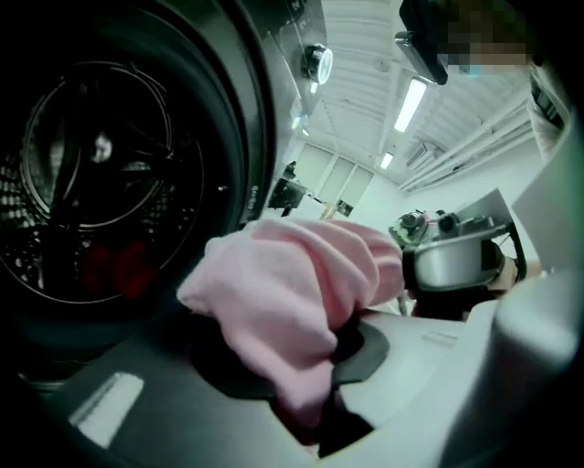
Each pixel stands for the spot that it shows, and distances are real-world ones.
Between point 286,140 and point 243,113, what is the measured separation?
0.10m

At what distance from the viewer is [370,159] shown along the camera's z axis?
3.99 m

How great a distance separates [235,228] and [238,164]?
0.428 feet

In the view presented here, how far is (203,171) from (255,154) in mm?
106

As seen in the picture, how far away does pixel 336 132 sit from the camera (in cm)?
362.3

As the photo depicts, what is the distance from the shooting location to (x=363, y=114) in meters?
2.23

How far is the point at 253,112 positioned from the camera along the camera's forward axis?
0.13m

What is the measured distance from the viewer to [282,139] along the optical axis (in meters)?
0.20

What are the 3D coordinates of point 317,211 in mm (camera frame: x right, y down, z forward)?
(652, -484, 3169)

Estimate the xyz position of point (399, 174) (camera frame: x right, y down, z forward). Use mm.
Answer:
(3658, -1934, 3660)

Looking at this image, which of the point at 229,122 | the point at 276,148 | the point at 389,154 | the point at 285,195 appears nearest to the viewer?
the point at 229,122

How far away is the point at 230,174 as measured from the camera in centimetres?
17.1

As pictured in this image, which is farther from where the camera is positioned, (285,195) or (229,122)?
(285,195)

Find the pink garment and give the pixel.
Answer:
(292, 275)

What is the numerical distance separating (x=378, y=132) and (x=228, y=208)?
3.96 meters

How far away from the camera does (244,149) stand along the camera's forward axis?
162 mm

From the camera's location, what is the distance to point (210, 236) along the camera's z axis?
23.7 cm

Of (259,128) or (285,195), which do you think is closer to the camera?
(259,128)
